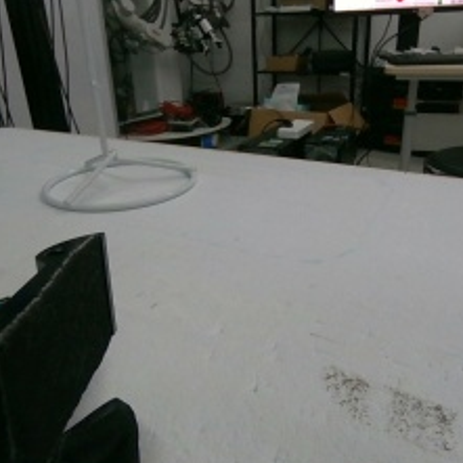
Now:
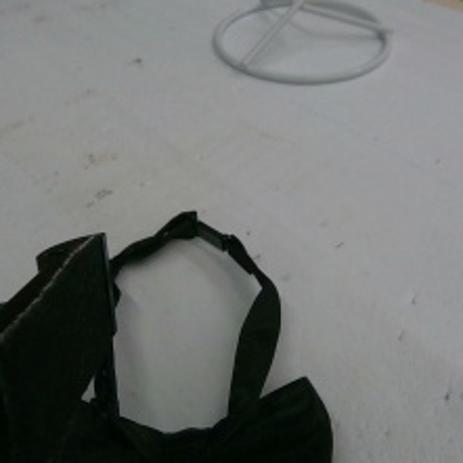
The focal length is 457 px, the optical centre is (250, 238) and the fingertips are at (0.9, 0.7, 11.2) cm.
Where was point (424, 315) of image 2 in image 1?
[231, 337]
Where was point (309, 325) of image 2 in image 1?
[124, 366]
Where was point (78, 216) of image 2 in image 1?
out of view
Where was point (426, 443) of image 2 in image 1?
[239, 426]
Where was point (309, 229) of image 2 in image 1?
[126, 300]
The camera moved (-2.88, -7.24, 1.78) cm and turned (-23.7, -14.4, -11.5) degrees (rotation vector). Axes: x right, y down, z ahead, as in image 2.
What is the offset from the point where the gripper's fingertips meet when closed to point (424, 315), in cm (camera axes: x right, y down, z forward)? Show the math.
In image 1: (231, 337)
Lens distortion: small
Corrected for the turn = (231, 337) rotated by (23.7, 14.4, 11.5) degrees = (348, 152)
Shift in y = 152 - 315 = -163 px
Pixels from centre = 152 - 238 = -86 px
Depth = (focal length * move down - pixels from centre * move ahead) / shift = (457 * (-7.24) - (-86) * 1.78) / (-163) = (-3308.68 - (-153.08)) / (-163) = -3155.6 / (-163) = 19.4 cm
Right of the camera = (x - centre x) * depth / focal length = (424 - 250) * 19.4 / 457 = 7.4 cm
Down from the camera = (y - centre y) * depth / focal length = (315 - 238) * 19.4 / 457 = 3.3 cm
From the fingertips = (right, down, depth) - fingertips = (7.4, 3.3, 19.4) - (0.9, 0.7, 11.2) = (6.5, 2.6, 8.2) cm
Would closing now pinch that exact spot? no
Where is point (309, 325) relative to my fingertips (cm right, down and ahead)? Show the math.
In image 1: (124, 366)
Lens distortion: small
Corrected for the turn = (124, 366) rotated by (23.7, 14.4, 11.5) degrees = (241, 158)
Shift in y = 158 - 325 = -167 px
Pixels from centre = 158 - 238 = -80 px
Depth = (focal length * move down - pixels from centre * move ahead) / shift = (457 * (-7.24) - (-80) * 1.78) / (-167) = (-3308.68 - (-142.4)) / (-167) = -3166.28 / (-167) = 19.0 cm
Right of the camera = (x - centre x) * depth / focal length = (309 - 250) * 19.0 / 457 = 2.5 cm
Down from the camera = (y - centre y) * depth / focal length = (325 - 238) * 19.0 / 457 = 3.6 cm
From the fingertips = (right, down, depth) - fingertips = (2.5, 3.6, 19.0) - (0.9, 0.7, 11.2) = (1.6, 2.9, 7.8) cm
Would closing now pinch that exact spot? no
